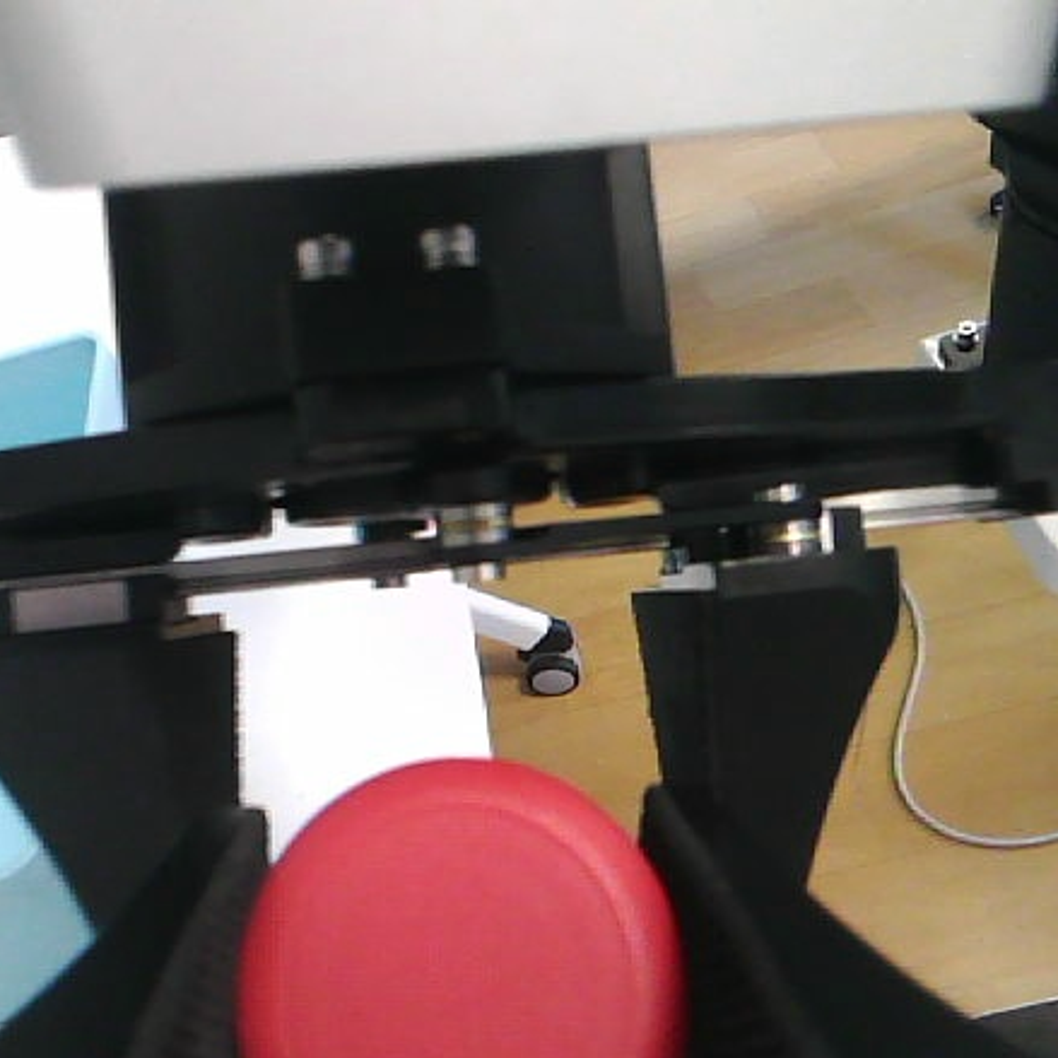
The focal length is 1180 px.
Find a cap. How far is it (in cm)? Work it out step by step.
Location: (463, 984)
Opposite edges: (242, 956), (678, 956)
Span in pixels = 678 - 242 = 436 px
Actual span ~ 3.3 cm
Distance from the camera = focal length * actual span / span in pixels = 1180 * 3.3 / 436 = 8.9 cm
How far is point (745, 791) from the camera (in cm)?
16.1
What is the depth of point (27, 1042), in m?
0.07
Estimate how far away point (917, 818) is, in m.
1.13
